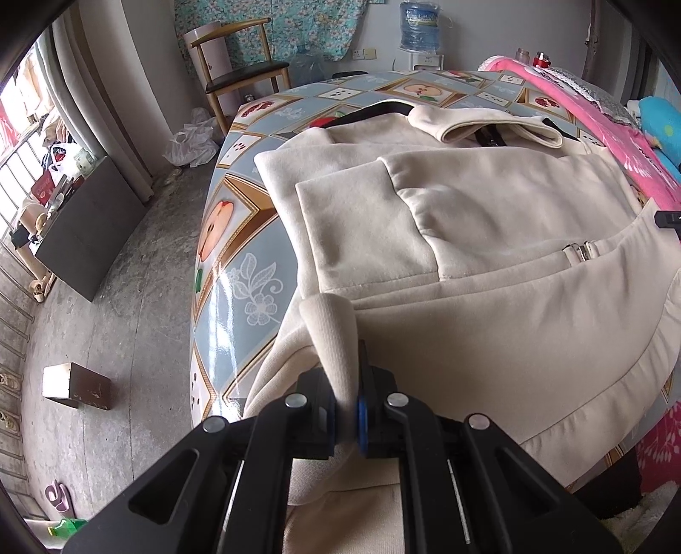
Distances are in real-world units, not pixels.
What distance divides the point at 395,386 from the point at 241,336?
0.342 feet

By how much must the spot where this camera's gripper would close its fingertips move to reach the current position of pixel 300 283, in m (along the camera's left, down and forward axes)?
(0.021, -0.037, 0.011)

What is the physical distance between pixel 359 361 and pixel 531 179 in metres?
0.233

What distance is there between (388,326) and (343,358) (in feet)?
0.133

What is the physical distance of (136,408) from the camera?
0.569 m

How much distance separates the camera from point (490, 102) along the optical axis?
31.9 centimetres

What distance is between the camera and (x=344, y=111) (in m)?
0.305

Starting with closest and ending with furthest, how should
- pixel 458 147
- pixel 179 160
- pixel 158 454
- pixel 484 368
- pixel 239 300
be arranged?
pixel 484 368 < pixel 239 300 < pixel 458 147 < pixel 158 454 < pixel 179 160

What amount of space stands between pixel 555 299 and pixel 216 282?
0.754 feet

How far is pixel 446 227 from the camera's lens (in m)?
0.150

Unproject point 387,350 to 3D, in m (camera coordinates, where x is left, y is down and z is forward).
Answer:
(-0.022, 0.030, 0.119)

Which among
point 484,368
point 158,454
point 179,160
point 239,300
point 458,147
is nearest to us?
point 484,368

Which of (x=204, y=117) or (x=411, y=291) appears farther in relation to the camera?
(x=204, y=117)

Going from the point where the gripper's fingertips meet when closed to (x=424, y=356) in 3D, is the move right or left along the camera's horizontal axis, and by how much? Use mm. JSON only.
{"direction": "right", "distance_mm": 40}

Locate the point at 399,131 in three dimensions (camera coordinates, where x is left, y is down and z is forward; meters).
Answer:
(-0.062, -0.162, 0.233)

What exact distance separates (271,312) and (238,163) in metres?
0.208

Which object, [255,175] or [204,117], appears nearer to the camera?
[255,175]

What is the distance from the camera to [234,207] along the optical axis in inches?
8.58

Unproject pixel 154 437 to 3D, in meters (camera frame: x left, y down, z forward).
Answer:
(0.538, 0.432, 0.525)

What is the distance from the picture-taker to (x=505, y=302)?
0.389ft

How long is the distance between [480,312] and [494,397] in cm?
4.5

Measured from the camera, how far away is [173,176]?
1156 mm

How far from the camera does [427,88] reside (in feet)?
1.147

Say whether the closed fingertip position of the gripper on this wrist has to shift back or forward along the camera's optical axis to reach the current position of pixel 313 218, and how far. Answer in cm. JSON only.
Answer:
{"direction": "forward", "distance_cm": 3.2}

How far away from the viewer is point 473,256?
13.3 centimetres

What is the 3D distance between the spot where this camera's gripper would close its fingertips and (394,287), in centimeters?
4.4

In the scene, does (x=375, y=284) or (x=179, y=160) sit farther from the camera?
(x=179, y=160)
